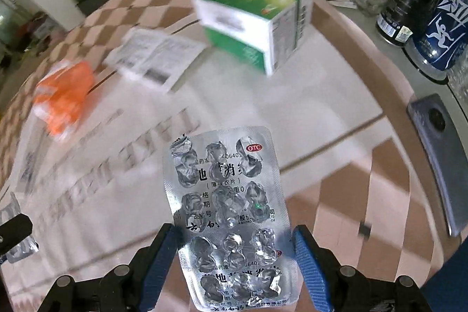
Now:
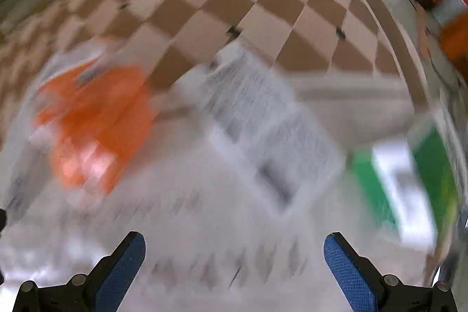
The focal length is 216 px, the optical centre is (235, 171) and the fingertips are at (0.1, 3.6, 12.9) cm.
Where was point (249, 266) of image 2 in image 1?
[154, 140]
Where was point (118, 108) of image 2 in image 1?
[77, 82]
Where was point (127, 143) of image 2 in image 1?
[83, 97]
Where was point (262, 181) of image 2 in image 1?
[146, 79]
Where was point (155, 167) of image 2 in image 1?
[99, 105]
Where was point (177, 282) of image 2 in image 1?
[113, 174]
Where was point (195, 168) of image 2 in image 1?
[117, 93]
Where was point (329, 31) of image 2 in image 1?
out of view
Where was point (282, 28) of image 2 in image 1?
[162, 9]
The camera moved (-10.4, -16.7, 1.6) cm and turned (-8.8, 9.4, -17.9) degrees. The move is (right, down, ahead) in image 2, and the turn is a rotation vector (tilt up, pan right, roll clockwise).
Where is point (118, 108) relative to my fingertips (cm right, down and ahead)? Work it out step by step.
Match in image 1: (77, 82)
Lens distortion: too large to triangulate
Depth: about 14.2 cm
Right of the camera: about -8.9 cm
Down from the camera: about -4.8 cm
Offset = (right, down, depth) - fingertips = (-8.9, -4.8, 14.2) - (0.1, 3.6, 12.9) = (-9.0, -8.4, 1.3) cm
Between the fingers? no
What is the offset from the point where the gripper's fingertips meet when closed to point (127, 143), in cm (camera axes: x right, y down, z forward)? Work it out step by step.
Match in image 1: (83, 97)
Lens distortion: too large to triangulate
Depth: about 14.9 cm
Right of the camera: about -8.2 cm
Down from the camera: about -2.1 cm
Offset = (right, down, depth) - fingertips = (-8.2, -2.1, 14.9) - (0.1, 3.6, 12.9) = (-8.3, -5.7, 2.0) cm
Between the fingers? no
